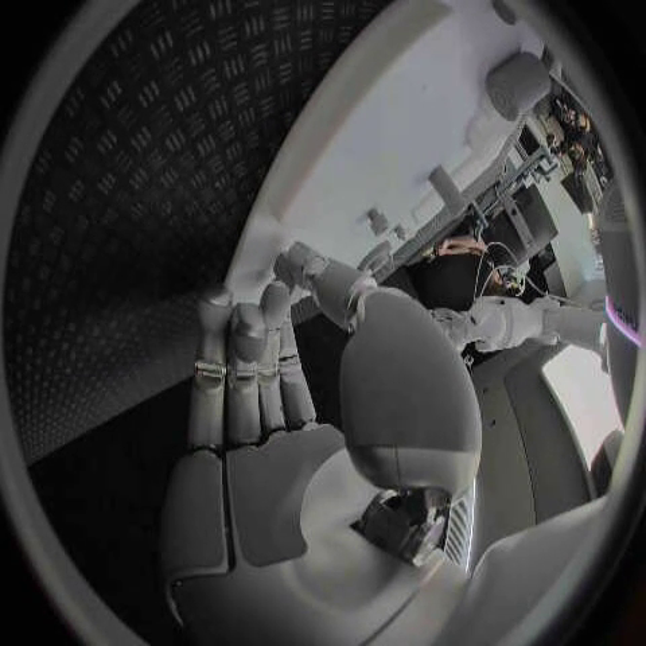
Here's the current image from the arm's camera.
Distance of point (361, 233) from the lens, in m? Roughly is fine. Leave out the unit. 0.16
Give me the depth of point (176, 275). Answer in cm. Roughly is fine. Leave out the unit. 8
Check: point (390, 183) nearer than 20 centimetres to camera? yes
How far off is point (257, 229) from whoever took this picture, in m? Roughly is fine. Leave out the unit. 0.08
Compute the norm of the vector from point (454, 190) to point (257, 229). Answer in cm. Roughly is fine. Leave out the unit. 15
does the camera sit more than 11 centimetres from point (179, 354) yes
